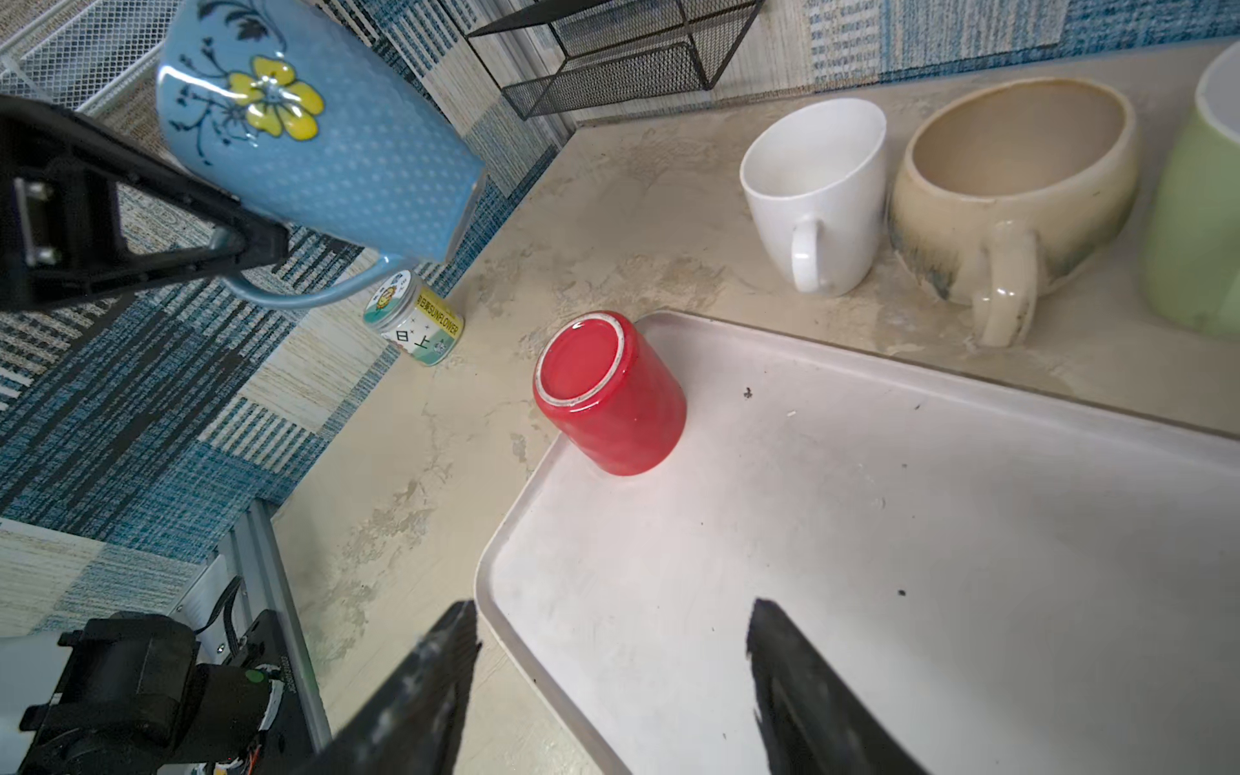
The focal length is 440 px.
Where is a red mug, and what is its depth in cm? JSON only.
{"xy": [609, 395], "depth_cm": 27.5}
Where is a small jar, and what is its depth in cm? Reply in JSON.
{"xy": [416, 325], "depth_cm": 52.7}
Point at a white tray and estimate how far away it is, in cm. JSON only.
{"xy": [873, 537], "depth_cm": 23.5}
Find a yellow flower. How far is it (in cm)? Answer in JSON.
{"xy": [271, 104], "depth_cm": 16.6}
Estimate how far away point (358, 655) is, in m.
0.38
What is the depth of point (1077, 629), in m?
0.18
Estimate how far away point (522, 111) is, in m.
0.61
